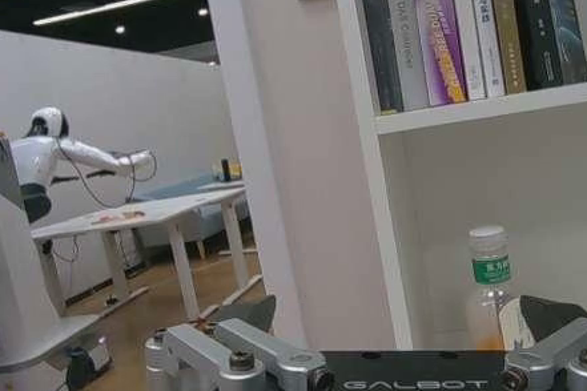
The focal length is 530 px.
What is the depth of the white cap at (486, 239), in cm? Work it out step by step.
Physical size ~ 4.1 cm
Opposite edges: (470, 239), (507, 239)
Size in pixels = 507 - 470 = 37 px
Distance from the camera = focal length * physical size / size in pixels = 530 * 4.1 / 37 = 58.7 cm
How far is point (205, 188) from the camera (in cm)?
481.5
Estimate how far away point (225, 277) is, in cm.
426.9
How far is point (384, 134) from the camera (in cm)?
58.7
